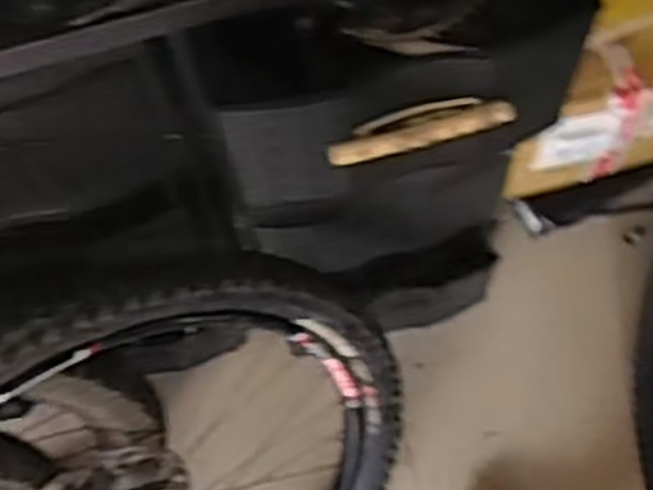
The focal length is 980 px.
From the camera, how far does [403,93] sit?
2.595 feet

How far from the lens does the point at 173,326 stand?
0.922 metres

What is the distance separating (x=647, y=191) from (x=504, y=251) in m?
0.232

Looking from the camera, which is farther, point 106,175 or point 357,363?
point 357,363

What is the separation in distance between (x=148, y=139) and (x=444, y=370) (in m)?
0.720

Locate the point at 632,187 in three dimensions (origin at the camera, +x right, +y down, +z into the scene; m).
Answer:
(0.456, -0.085, 1.434)

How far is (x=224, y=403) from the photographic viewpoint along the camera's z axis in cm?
111.8

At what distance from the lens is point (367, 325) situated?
107.3 cm

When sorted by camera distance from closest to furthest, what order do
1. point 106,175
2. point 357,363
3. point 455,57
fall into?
point 455,57, point 106,175, point 357,363

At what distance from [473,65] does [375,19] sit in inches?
3.50

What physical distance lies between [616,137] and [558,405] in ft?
1.475

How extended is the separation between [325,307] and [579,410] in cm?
58.8

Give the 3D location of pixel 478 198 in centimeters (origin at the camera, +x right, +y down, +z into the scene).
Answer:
(18.4, -5.6, 118.3)

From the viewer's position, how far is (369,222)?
1178 millimetres

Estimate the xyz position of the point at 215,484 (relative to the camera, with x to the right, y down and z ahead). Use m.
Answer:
(-0.120, 0.261, 1.134)

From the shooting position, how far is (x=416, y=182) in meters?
1.155

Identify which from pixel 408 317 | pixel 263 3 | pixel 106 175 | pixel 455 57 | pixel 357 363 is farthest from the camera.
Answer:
pixel 408 317

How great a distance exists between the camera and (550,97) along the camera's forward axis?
2.758 ft

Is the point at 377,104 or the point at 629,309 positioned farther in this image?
the point at 629,309

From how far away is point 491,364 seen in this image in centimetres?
144.0

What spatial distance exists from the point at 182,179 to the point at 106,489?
1.184ft

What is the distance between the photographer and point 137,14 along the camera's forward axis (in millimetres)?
662

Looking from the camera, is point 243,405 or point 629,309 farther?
point 629,309
